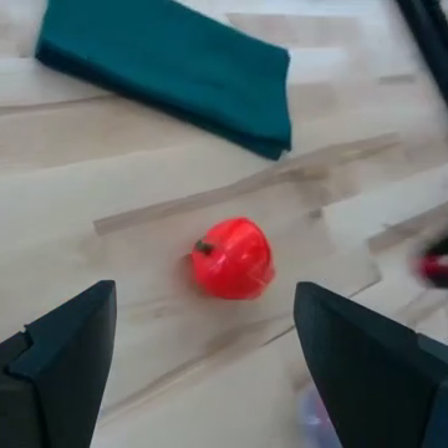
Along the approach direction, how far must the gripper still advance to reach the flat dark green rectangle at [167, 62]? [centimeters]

27.1 cm

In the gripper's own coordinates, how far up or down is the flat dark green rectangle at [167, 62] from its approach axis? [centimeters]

Up 7.1 cm

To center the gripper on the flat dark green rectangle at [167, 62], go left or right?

Left

